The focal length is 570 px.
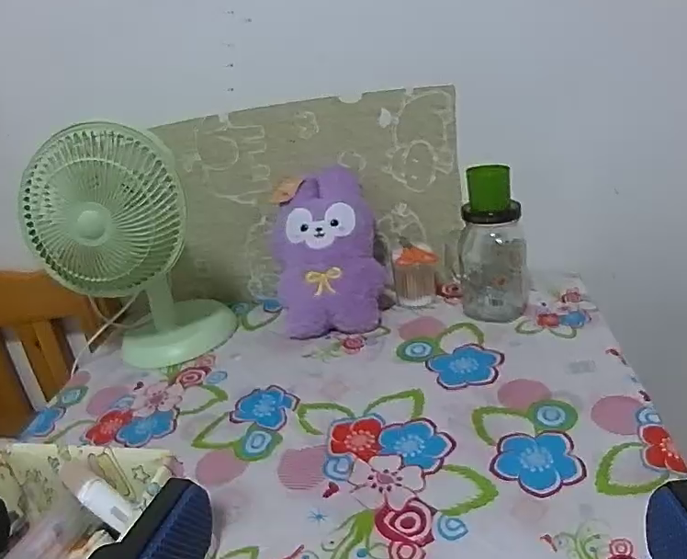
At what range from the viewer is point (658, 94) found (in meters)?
0.680

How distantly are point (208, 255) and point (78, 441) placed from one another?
366mm

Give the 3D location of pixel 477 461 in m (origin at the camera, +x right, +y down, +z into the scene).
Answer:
(0.112, 0.154, 0.455)

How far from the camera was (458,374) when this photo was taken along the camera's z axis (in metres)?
0.587

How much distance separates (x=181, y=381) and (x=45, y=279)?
0.381 m

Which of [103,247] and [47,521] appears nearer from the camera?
[47,521]

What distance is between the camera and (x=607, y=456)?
424 millimetres

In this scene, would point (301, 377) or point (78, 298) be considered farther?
point (78, 298)

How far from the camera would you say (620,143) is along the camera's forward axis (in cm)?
71.7

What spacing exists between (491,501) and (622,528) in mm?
106

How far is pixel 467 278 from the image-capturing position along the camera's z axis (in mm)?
689

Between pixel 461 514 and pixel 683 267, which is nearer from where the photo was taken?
pixel 461 514

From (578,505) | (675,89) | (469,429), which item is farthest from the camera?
(675,89)

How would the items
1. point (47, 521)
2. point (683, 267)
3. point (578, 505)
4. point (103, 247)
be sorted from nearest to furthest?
point (47, 521)
point (578, 505)
point (103, 247)
point (683, 267)

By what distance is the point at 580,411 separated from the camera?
49.1 cm

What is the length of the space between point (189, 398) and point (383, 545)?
1.071 feet

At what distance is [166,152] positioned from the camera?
60.5 centimetres

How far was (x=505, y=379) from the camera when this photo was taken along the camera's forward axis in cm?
56.3

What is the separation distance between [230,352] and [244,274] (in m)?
0.174

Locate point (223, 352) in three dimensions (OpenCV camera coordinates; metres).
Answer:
(-0.158, 0.093, 0.726)

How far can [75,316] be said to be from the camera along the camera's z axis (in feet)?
3.007

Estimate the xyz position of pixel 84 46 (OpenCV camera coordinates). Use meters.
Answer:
(-0.404, -0.358, 0.752)

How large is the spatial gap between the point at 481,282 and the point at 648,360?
390 millimetres
